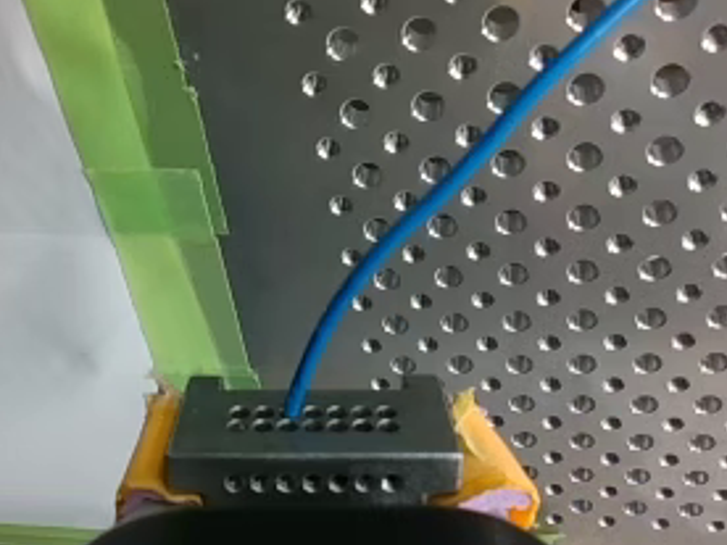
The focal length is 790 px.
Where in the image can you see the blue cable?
(433, 206)

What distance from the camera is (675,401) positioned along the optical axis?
0.282m

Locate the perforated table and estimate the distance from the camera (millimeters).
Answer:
(686, 317), 258 millimeters

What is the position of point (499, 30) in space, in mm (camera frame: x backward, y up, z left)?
(-209, 61, -34)

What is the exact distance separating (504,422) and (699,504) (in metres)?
0.084

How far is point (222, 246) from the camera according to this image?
0.266 metres

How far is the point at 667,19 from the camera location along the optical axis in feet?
0.662

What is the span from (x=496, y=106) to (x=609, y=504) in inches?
7.15

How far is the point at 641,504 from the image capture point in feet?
1.071

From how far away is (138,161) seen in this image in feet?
0.814

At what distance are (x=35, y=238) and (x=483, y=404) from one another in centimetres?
17.5

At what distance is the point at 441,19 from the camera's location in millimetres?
208

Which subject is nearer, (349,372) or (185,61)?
(185,61)

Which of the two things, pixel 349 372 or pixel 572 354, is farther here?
pixel 349 372

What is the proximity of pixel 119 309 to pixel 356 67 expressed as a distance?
0.445 ft

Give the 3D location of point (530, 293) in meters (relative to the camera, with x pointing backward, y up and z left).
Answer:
(-0.260, -0.007, -0.053)

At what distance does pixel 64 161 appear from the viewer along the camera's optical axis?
0.254 m

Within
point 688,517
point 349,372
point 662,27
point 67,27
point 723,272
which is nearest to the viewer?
point 662,27

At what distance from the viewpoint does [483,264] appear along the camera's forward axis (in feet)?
0.838
